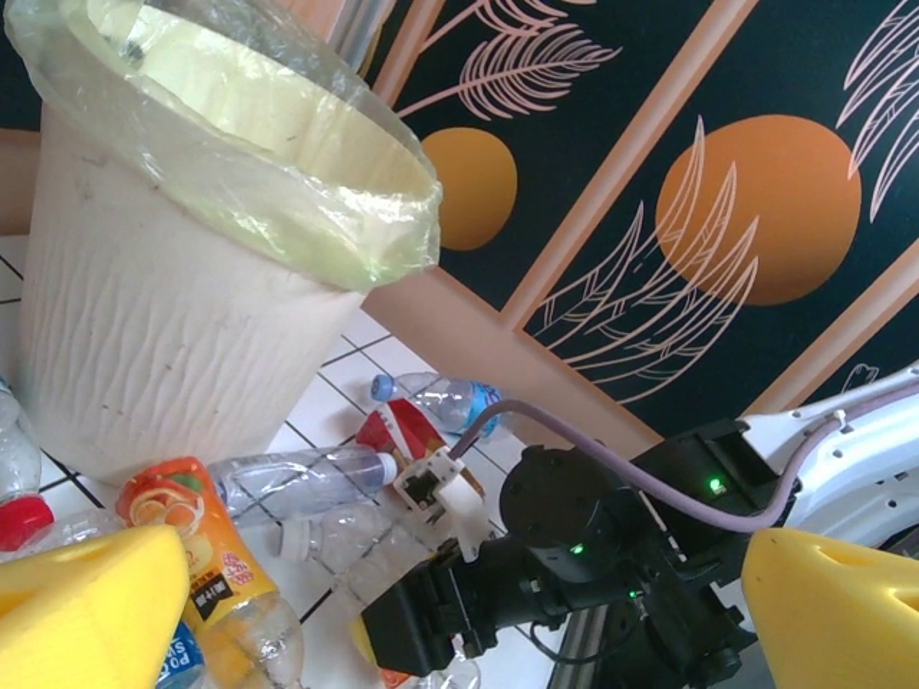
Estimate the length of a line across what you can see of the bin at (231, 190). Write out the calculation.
Real size ~ 26.6 cm
Edge pixels: (31, 242), (437, 230)
Size in the image = sqrt((437 - 31)**2 + (242 - 230)**2) = 406 px
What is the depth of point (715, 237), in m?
0.723
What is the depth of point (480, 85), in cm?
78.9
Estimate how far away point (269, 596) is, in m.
0.369
